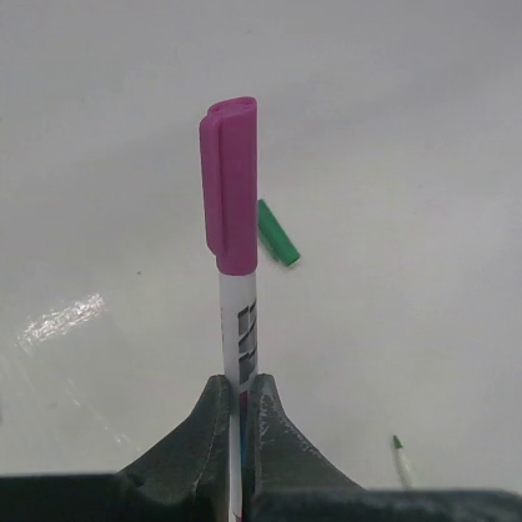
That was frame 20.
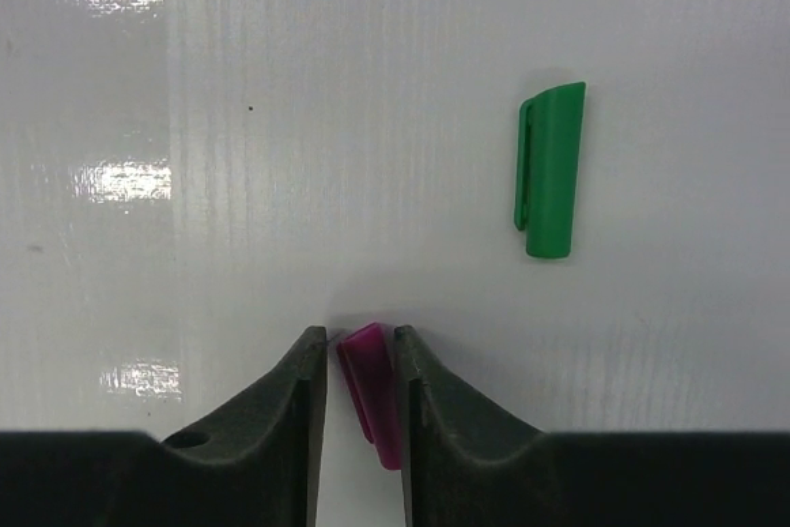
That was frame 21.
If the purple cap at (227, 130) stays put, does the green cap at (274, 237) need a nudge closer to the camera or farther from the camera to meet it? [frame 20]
closer
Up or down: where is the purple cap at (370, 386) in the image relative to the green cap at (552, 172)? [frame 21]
down
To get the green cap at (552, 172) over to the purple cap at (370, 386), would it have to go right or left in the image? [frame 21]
left
